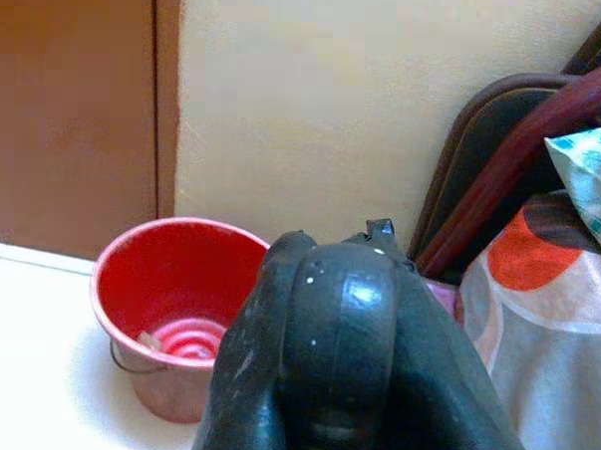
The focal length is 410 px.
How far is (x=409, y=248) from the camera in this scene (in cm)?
73.7

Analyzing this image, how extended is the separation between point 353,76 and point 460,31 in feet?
0.49

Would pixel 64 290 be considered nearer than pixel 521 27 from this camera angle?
No

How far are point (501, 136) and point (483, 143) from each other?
0.078ft

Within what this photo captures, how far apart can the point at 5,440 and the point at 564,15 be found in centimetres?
103.5

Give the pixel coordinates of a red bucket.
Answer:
(170, 300)

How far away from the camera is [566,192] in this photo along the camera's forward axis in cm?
48.2

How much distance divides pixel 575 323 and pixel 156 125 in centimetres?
63.1

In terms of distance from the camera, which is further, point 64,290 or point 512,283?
point 64,290

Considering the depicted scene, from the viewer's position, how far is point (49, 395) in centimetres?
72.7

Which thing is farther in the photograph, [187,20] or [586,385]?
[187,20]

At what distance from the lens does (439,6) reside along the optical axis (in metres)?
0.51

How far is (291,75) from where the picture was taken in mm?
583

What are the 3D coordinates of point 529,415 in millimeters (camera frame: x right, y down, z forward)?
(232, 193, 407)

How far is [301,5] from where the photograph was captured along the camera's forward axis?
0.52m

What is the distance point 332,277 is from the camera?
0.197 ft

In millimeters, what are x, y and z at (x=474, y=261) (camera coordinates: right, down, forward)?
(251, 52, 581)

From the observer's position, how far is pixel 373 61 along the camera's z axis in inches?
21.97
